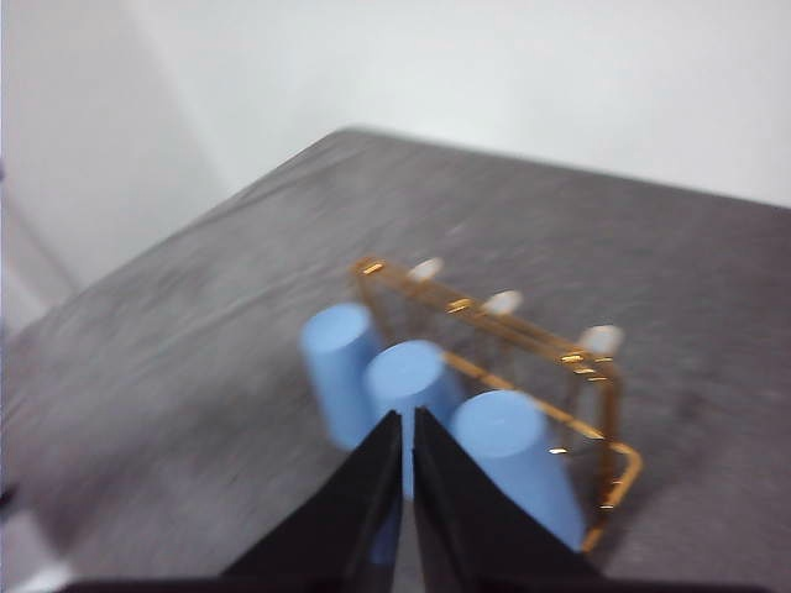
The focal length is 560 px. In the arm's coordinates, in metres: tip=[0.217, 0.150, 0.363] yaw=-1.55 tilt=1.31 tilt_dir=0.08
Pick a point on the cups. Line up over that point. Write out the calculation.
Cups: at (415, 377)
Going straight down, the gripper lands: below the image
Offset right in the image ≈ -0.035 m
Offset up in the image ≈ 0.199 m
Image right, in the arm's axes = (cos(yaw), sin(yaw)) = (cos(-1.55), sin(-1.55)) = (0.021, -1.000)
Image up, in the arm's axes = (-sin(yaw), cos(yaw)) = (1.000, 0.021)
Move = offset right × image right + offset up × image up = -0.035 × (0.021, -1.000) + 0.199 × (1.000, 0.021) = (0.198, 0.039) m
Goal = tip + move = (0.217, 0.150) + (0.198, 0.039) = (0.415, 0.189) m
Length of the move = √(0.198² + 0.039²) = 0.202 m
Lined up before moving (within 0.02 m)? 0.202 ≥ 0.02, so no
